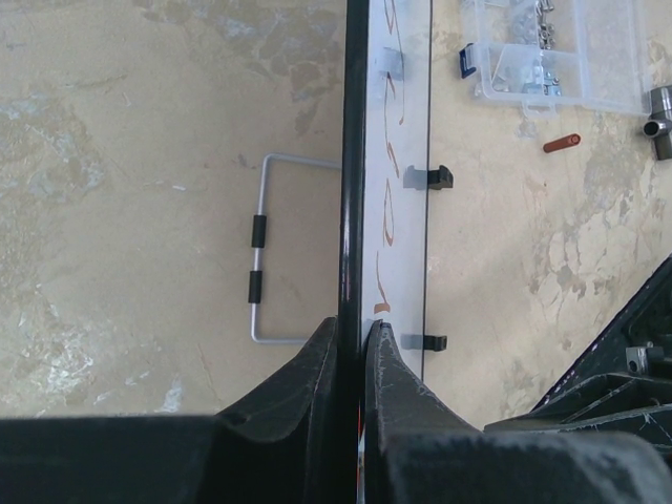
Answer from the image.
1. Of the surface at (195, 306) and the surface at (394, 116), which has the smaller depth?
The surface at (394, 116)
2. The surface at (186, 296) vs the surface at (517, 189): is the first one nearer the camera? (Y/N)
Y
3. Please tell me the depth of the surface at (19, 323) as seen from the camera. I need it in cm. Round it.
32 centimeters
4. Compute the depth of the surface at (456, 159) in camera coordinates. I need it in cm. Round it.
44 centimeters
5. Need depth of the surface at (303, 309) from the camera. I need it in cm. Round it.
38 centimeters
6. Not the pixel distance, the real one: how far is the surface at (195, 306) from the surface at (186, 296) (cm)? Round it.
1 centimeter
